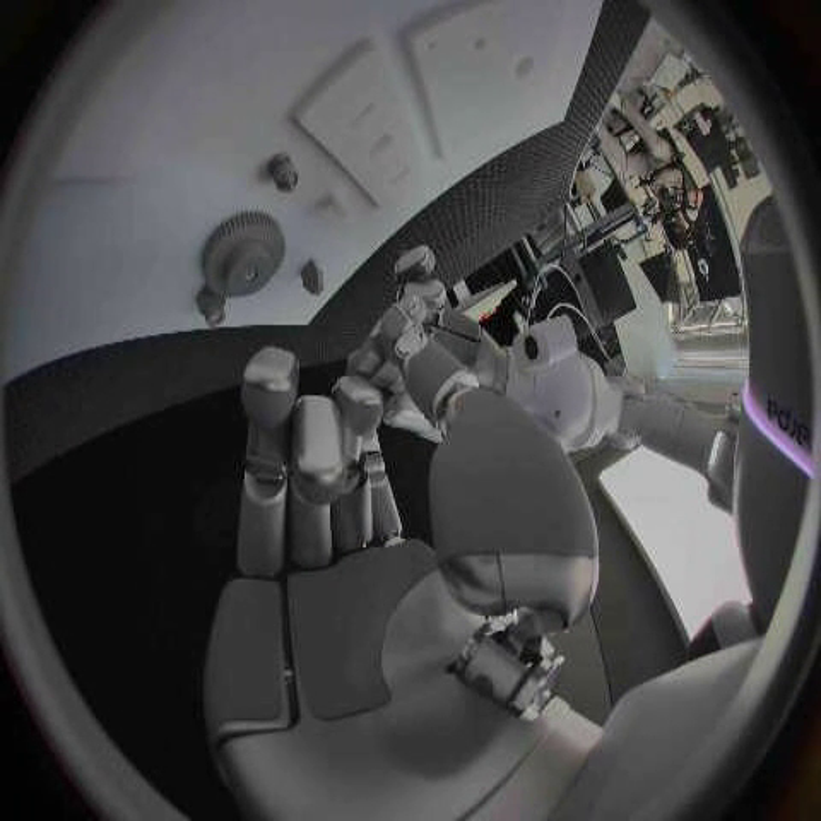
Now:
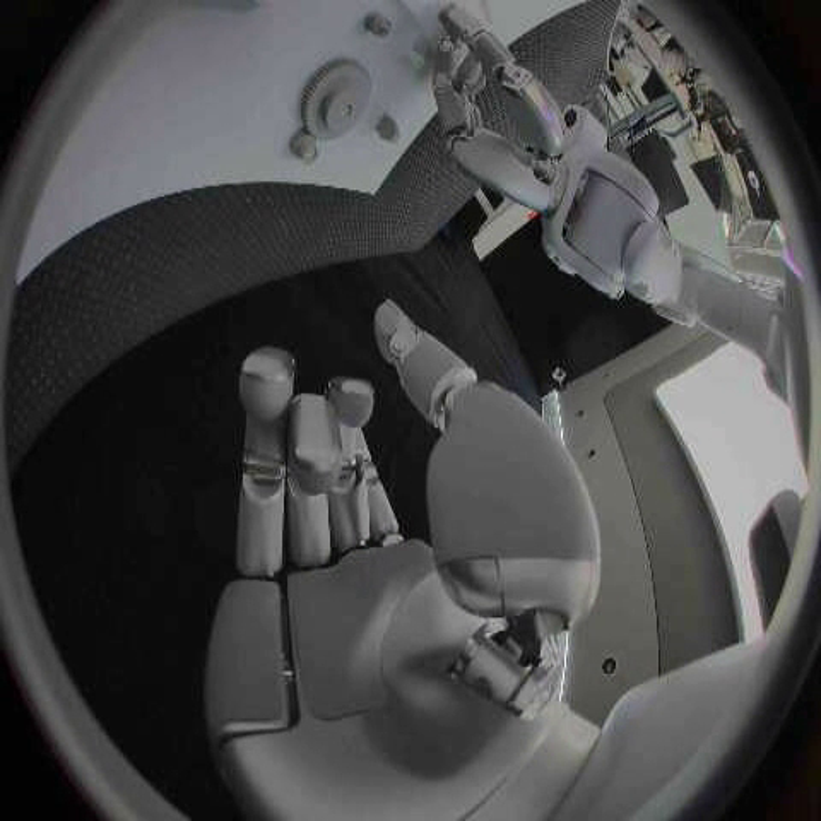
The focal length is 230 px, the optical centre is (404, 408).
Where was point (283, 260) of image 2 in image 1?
[209, 383]
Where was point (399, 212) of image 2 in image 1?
[339, 332]
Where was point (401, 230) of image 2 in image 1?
[343, 344]
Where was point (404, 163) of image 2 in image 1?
[340, 295]
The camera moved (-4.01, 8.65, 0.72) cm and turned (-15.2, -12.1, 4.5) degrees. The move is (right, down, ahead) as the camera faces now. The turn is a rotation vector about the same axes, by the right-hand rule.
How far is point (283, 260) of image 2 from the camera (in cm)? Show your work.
Same point in image 1: (209, 383)
Lens distortion: too large to triangulate
Estimated depth ≈ 26.5 cm
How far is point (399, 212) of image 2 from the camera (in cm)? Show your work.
Same point in image 1: (339, 332)
Lens distortion: too large to triangulate
Estimated depth ≈ 38.6 cm
